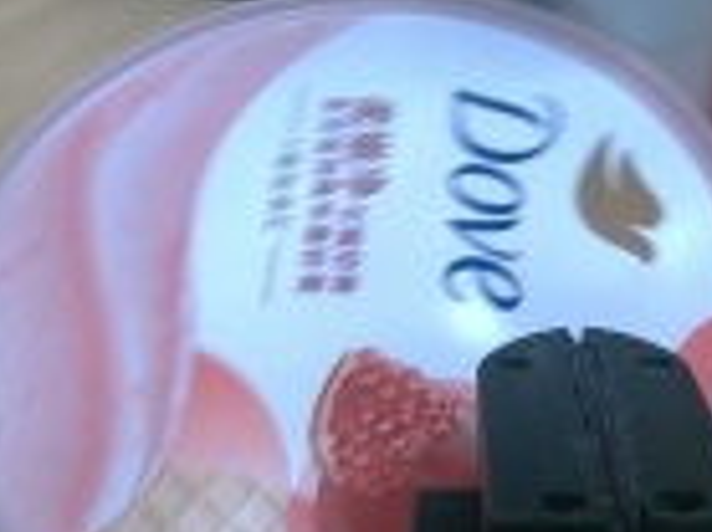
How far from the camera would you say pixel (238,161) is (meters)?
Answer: 0.12 m.
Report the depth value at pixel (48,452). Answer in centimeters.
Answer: 10 cm.
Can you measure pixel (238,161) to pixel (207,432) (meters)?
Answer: 0.03 m.
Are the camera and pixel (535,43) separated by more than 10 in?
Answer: No.
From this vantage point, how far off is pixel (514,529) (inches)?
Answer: 3 in.
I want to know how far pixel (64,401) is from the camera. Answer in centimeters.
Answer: 10 cm.
